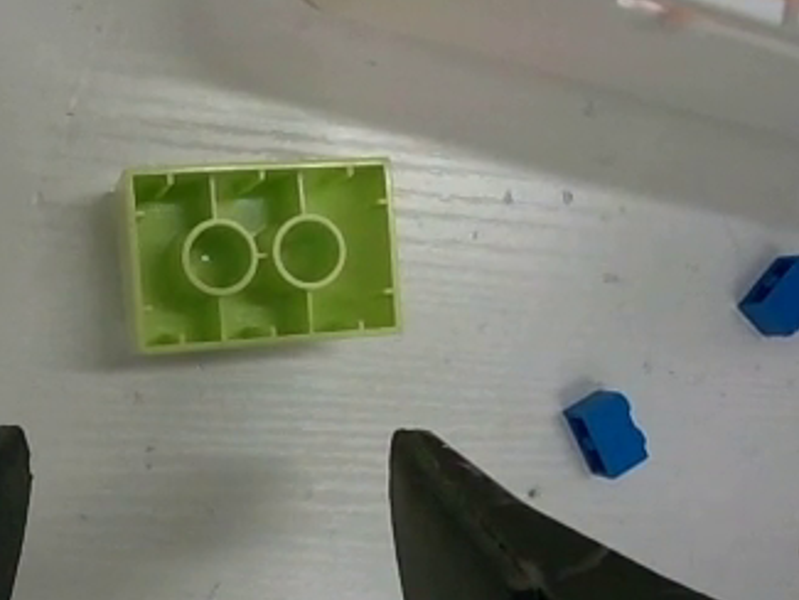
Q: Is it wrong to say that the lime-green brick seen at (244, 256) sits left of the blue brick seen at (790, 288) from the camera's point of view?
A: no
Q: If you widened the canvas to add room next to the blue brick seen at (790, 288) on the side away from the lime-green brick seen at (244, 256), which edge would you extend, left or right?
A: right
